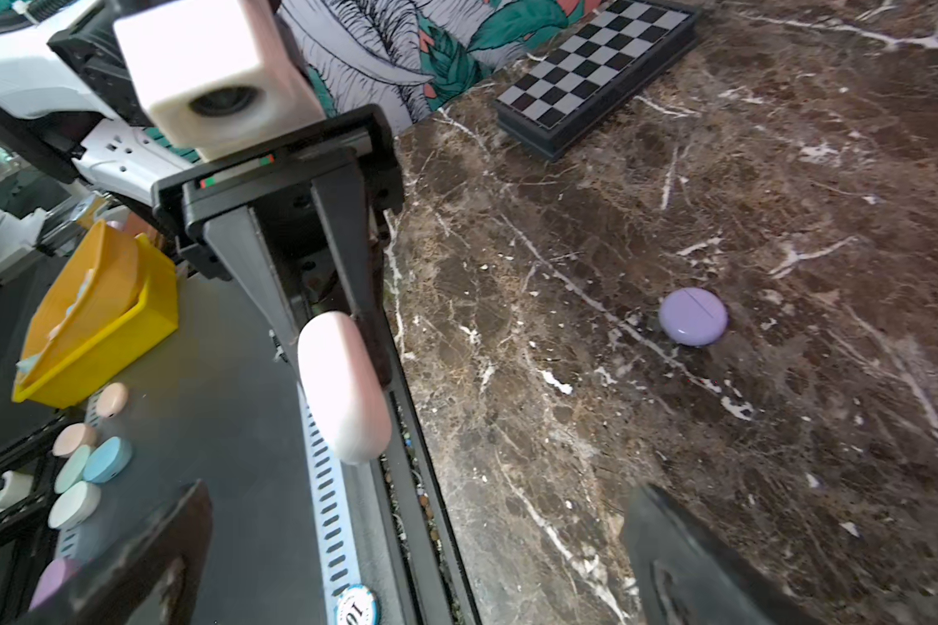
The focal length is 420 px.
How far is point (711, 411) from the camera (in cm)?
33.7
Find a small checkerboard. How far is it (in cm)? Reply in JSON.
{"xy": [597, 66], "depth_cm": 54.3}
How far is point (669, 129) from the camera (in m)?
0.495
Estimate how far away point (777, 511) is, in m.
0.292
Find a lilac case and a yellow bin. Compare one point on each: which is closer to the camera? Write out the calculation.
Lilac case: pixel (693, 315), depth ≈ 36.1 cm
Yellow bin: pixel (97, 305), depth ≈ 58.7 cm
Depths: 36.1 < 58.7
Closer: lilac case
